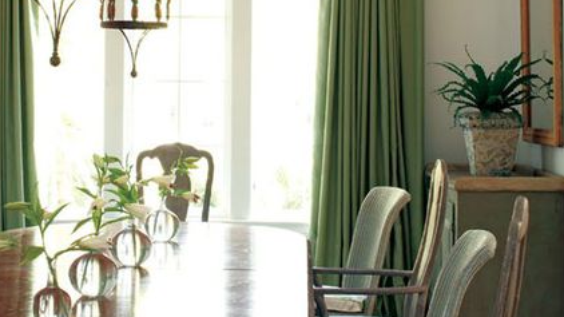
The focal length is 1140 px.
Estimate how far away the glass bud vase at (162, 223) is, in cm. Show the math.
Edge pixels: (144, 225), (180, 225)
Physical size ≈ 12.4 cm
Size in pixels = 180 - 144 = 36 px
Depth = focal length · physical size / size in pixels = 1140 · 12.4 / 36 = 392.7 cm
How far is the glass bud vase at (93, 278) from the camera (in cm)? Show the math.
Edge pixels: (93, 250), (93, 300)
Physical size ≈ 12.3 cm
Size in pixels = 300 - 250 = 50 px
Depth = focal length · physical size / size in pixels = 1140 · 12.3 / 50 = 280.4 cm
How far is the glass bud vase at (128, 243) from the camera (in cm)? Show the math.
Edge pixels: (132, 223), (132, 268)
Physical size ≈ 13.5 cm
Size in pixels = 268 - 223 = 45 px
Depth = focal length · physical size / size in pixels = 1140 · 13.5 / 45 = 342.0 cm
